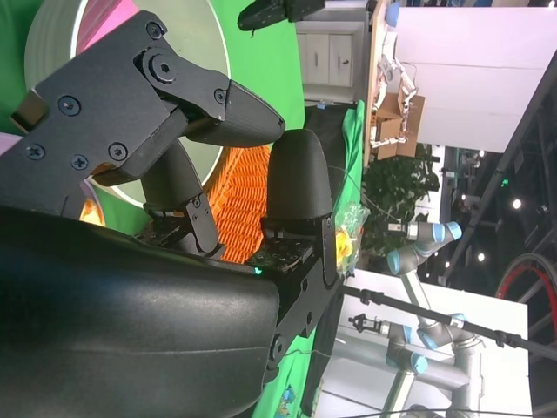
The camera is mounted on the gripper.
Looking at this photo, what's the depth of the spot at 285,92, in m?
0.79
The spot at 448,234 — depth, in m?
1.34
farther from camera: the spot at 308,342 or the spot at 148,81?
spot at 308,342
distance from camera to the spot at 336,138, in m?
1.32
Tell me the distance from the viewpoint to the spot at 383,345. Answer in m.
1.56
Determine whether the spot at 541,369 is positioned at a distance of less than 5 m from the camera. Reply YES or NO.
YES.
